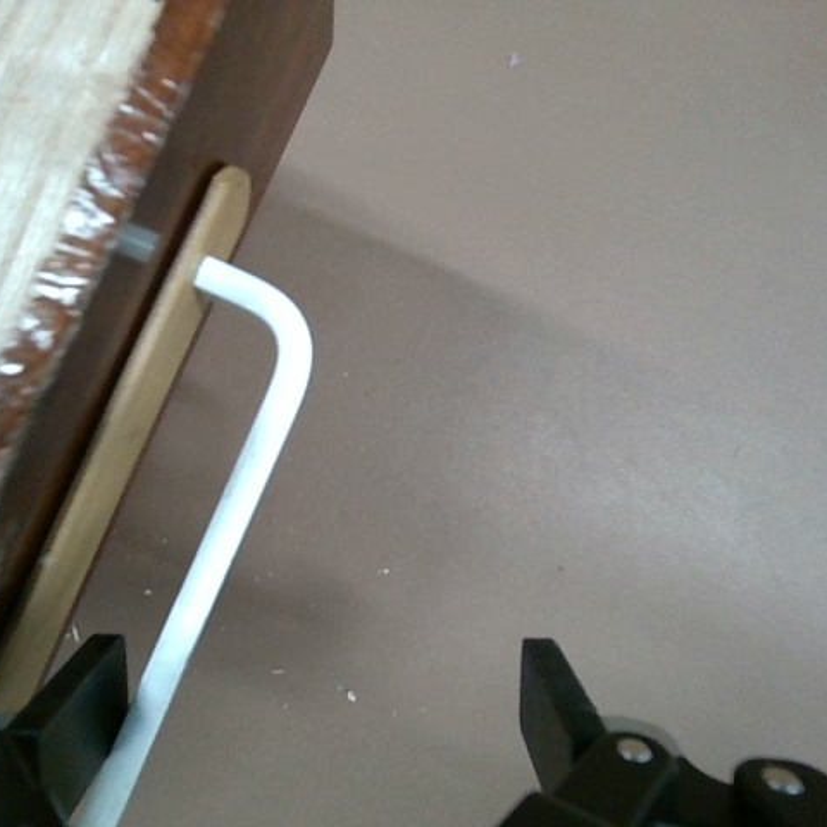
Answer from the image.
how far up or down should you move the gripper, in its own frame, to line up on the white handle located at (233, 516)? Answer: Up by 45 millimetres.
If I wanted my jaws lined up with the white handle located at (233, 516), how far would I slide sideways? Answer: Left by 17 millimetres.
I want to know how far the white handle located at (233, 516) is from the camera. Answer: Approx. 136 millimetres.
